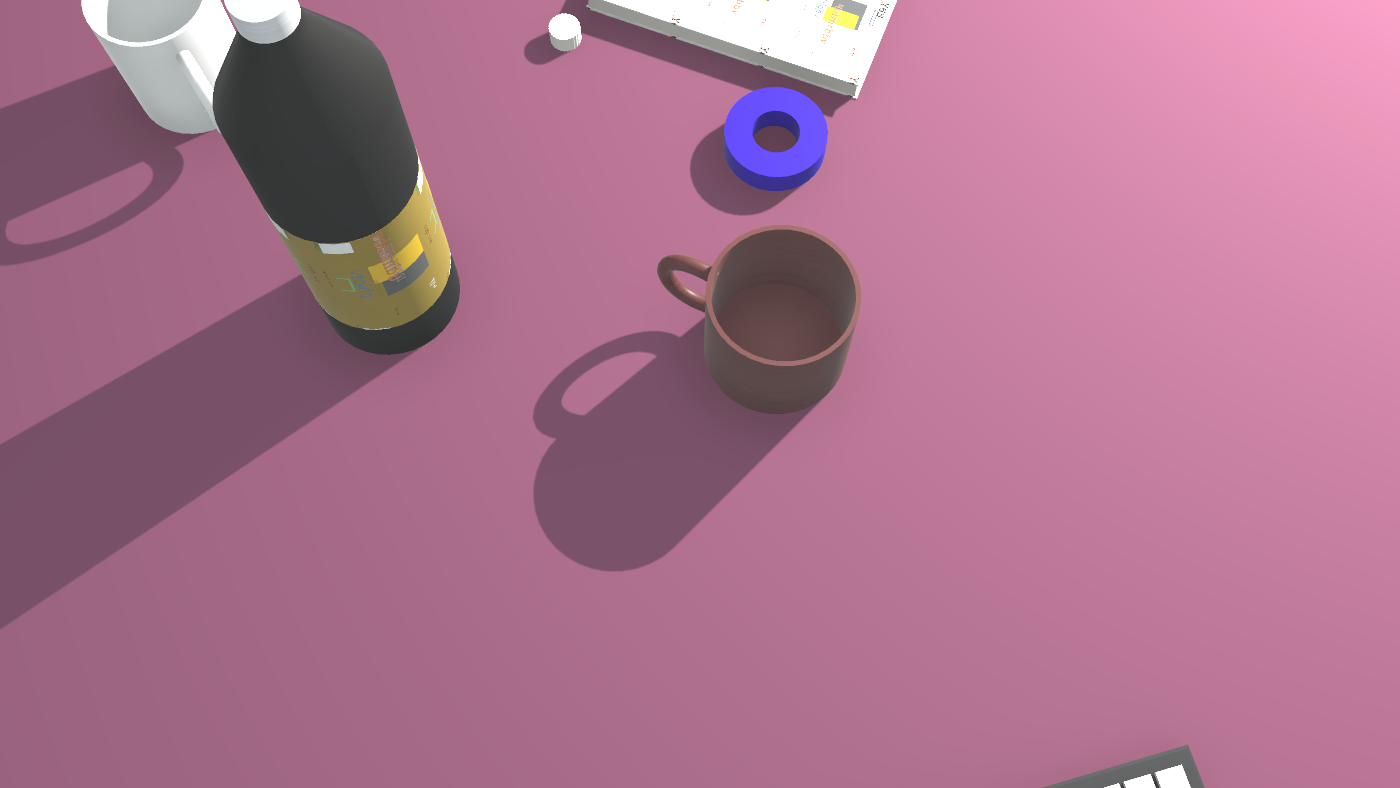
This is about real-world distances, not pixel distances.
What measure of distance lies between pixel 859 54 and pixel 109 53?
486 millimetres

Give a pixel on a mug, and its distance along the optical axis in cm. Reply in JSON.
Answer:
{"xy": [168, 60], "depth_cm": 88.5}

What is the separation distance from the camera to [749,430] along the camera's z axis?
0.889m

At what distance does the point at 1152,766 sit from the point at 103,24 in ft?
2.569

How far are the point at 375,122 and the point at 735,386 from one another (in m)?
0.284

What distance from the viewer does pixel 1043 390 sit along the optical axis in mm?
901

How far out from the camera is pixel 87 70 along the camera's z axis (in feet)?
3.209

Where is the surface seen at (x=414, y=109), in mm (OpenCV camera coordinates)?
(-195, -194, 970)

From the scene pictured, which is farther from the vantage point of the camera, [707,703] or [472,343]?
[472,343]

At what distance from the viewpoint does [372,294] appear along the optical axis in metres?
0.822

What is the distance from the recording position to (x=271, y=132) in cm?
67.5

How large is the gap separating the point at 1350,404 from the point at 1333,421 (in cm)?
1.7

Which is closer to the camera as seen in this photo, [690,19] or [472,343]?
[472,343]

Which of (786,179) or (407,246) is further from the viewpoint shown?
(786,179)

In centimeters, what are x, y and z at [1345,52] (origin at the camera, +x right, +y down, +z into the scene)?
(45.1, -23.9, 99.5)

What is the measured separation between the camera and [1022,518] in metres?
0.871

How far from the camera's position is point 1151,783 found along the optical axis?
0.799 metres

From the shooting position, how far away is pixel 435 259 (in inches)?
33.23
